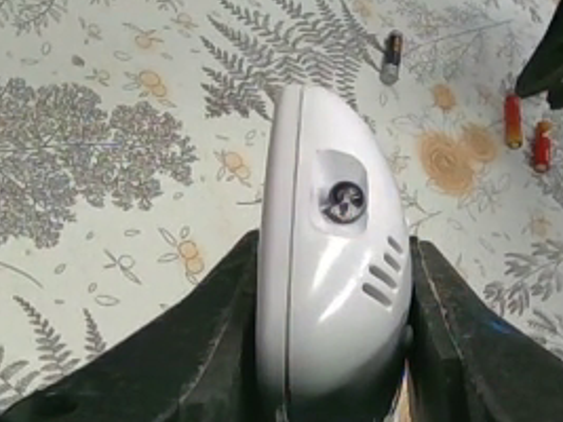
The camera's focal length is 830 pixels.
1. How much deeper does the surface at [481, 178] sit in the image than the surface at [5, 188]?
Something like 16.3 centimeters.
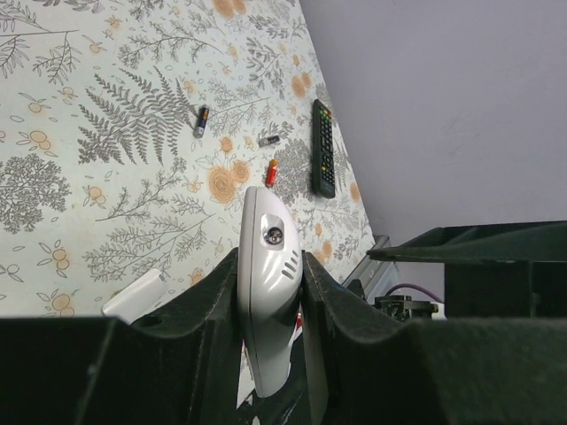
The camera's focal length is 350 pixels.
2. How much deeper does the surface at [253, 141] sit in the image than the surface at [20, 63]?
Something like 21.2 centimeters.
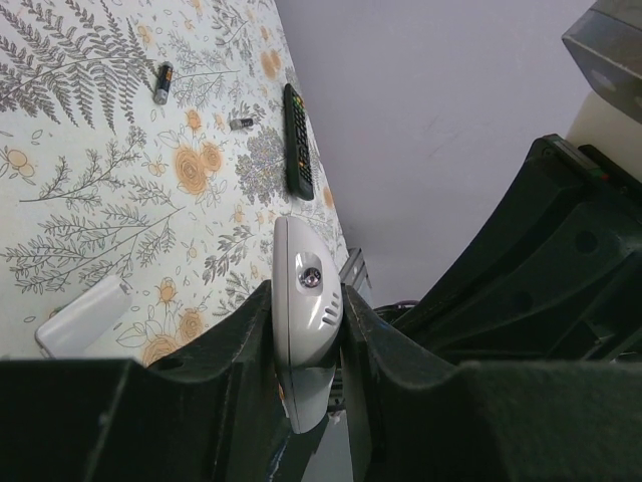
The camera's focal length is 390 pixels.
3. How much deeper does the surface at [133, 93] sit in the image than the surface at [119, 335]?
Something like 5.1 centimeters.
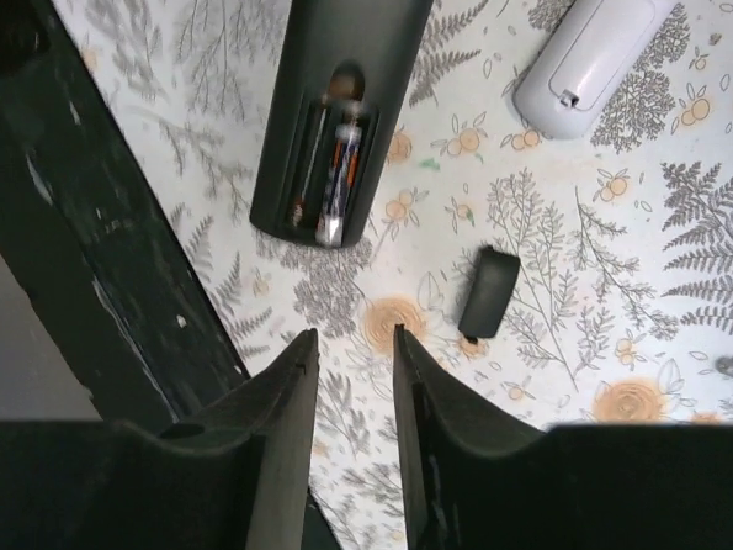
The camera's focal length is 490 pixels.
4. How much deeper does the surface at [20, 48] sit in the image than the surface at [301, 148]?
Something like 11.1 centimeters.
